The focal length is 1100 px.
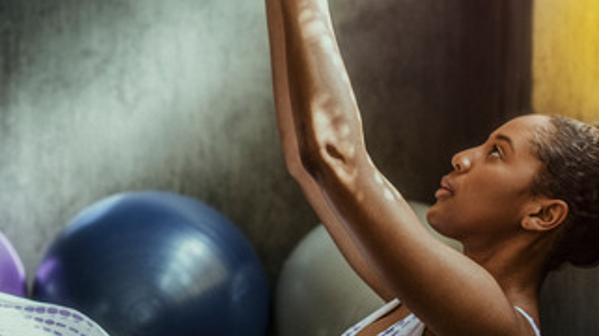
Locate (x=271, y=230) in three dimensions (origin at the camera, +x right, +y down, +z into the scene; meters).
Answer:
(-0.11, 0.24, 4.15)

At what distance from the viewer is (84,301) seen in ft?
10.8

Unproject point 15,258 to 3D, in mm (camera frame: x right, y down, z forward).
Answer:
(-938, 300, 3554)

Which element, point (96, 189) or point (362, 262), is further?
point (96, 189)

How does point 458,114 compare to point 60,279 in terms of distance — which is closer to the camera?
point 60,279

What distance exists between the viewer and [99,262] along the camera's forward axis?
3.32 meters

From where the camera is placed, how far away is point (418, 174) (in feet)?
13.7

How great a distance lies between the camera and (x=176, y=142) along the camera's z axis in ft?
13.5

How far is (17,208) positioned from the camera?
13.3 feet

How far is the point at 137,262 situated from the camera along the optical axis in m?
3.30

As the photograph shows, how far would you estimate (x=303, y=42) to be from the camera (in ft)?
4.17

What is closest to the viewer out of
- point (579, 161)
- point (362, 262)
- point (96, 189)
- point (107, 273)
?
point (579, 161)

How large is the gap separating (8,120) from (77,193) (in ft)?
1.25

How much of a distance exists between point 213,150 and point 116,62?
0.50 meters

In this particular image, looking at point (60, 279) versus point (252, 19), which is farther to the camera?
point (252, 19)

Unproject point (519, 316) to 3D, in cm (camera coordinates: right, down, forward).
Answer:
(27, 18, 139)

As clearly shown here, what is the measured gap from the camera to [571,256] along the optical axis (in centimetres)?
159

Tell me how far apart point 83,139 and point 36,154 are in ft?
0.61

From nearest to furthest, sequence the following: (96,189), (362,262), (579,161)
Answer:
(579,161) < (362,262) < (96,189)

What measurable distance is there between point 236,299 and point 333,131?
2227mm

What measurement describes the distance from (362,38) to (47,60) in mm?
1195

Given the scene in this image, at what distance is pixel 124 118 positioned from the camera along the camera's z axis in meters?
4.10

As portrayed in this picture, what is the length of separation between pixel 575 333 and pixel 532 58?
968mm
